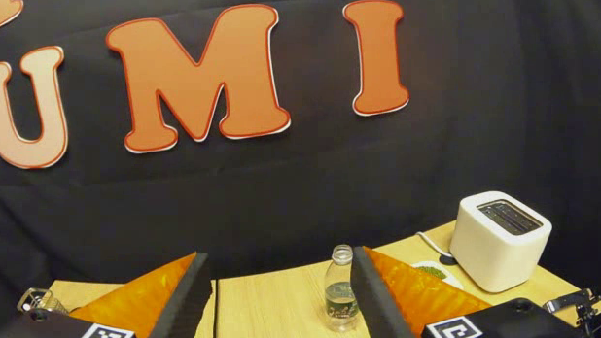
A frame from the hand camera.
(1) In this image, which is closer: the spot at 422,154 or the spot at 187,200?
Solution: the spot at 187,200
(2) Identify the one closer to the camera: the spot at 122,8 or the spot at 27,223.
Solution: the spot at 122,8
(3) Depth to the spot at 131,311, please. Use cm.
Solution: 8.1 cm
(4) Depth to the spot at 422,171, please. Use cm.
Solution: 72.8 cm
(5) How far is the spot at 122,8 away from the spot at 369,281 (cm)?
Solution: 62.1 cm
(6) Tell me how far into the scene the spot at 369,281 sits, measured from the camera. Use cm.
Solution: 11.3 cm
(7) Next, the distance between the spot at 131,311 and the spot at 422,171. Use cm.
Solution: 73.7 cm
